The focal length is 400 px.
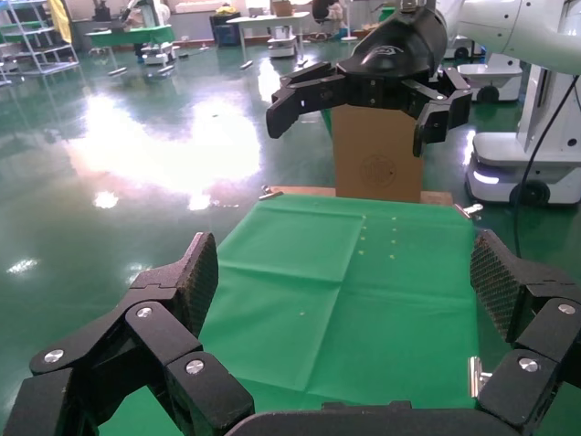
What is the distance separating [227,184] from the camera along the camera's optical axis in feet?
9.003

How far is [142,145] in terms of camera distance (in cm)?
331.2

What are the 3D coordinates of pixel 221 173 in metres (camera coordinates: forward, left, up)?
(2.867, 0.483, 0.317)

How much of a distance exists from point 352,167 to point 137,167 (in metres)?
1.892

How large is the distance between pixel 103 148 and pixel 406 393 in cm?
326.7

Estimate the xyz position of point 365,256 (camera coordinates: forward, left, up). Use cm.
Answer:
(89.5, -17.2, -8.7)

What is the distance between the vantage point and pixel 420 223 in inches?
39.27

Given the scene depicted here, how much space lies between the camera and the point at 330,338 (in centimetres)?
70.3

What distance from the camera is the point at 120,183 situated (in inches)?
109.86

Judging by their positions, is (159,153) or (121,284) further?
(159,153)

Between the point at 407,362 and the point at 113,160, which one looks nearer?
the point at 407,362

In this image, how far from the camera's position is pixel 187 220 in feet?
7.800

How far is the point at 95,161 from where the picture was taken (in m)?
3.097

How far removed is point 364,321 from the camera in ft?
2.401

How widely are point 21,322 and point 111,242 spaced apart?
1.928ft

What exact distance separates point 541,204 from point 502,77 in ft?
7.118

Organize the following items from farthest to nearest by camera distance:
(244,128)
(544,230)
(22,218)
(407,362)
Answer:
(244,128) > (22,218) > (544,230) > (407,362)

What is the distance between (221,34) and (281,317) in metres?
5.872

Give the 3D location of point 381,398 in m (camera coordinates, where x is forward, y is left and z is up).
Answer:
(0.601, -0.141, -0.279)

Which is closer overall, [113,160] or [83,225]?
[83,225]

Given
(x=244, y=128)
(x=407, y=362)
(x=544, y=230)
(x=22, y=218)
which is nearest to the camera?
(x=407, y=362)

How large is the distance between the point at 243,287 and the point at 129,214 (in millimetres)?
1866

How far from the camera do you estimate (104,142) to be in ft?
11.172
